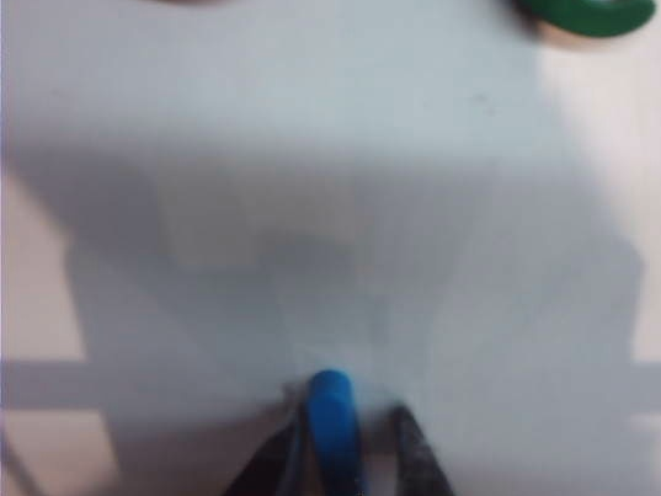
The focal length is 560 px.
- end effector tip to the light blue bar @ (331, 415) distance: 1.6 cm
